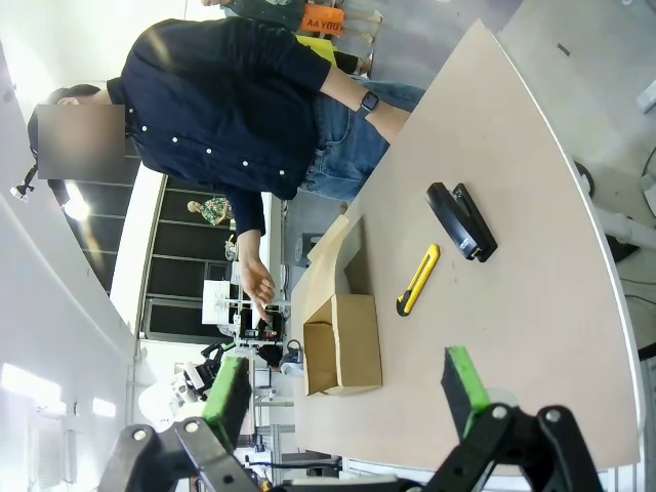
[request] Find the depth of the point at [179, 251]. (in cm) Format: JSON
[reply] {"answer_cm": 668.9}
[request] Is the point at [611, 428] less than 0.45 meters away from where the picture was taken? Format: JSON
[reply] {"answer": true}
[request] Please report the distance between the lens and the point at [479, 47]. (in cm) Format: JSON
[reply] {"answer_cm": 45.1}
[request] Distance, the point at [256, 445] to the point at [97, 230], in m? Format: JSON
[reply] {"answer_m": 5.350}
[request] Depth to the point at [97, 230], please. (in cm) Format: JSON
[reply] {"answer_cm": 587.1}
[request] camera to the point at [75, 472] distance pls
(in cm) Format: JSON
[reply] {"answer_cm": 247.1}
